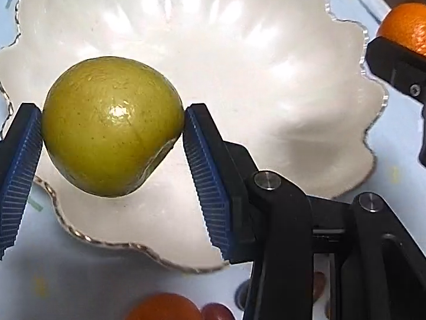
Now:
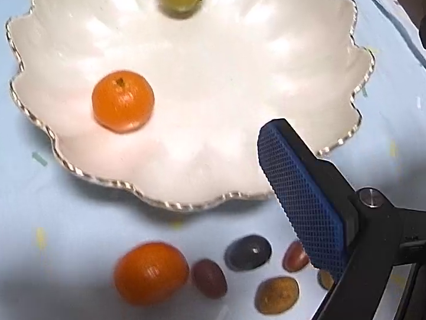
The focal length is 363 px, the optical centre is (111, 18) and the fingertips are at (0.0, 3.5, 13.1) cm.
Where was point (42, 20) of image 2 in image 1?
[30, 50]
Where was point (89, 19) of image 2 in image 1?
[80, 45]
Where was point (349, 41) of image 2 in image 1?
[359, 71]
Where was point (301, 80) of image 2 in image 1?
[308, 111]
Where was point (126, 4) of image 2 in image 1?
[120, 25]
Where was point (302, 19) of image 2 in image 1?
[308, 42]
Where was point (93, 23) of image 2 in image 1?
[85, 49]
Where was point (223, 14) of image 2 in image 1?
[223, 35]
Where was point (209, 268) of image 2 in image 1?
[218, 312]
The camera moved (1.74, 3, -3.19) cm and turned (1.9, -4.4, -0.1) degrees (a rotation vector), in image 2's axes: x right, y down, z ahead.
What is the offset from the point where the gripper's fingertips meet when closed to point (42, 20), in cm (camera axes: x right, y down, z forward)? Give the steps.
In image 1: (30, 50)
Lens distortion: small
With the camera's turn undone = (30, 50) rotated by (-1.9, 4.4, 0.1) degrees = (59, 62)
Parallax in y = 62 - 20 = 42 px
Pixels from centre = 62 - 18 = 44 px
Depth = (focal length · move down - pixels from centre · move ahead) / parallax = (363 · 3 - 44 · (-3.19)) / 42 = (1089 - (-140.36)) / 42 = 1229.36 / 42 = 29.3 cm
Right of the camera = (x - centre x) · depth / focal length = (42 - 111) · 29.3 / 363 = -5.6 cm
Down from the camera = (y - centre y) · depth / focal length = (20 - 18) · 29.3 / 363 = 0.2 cm
Offset = (right, down, depth) - fingertips = (-5.6, 0.2, 29.3) - (0.0, 3.5, 13.1) = (-5.6, -3.3, 16.2) cm
Between the fingers? no
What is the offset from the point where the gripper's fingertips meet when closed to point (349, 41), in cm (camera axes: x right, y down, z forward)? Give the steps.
In image 1: (359, 71)
Lens distortion: too large to triangulate
Estimated depth ≈ 24.7 cm
Right of the camera ≈ 19.2 cm
Down from the camera ≈ 1.8 cm
Offset = (right, down, depth) - fingertips = (19.2, 1.8, 24.7) - (0.0, 3.5, 13.1) = (19.2, -1.7, 11.6) cm
Between the fingers? no
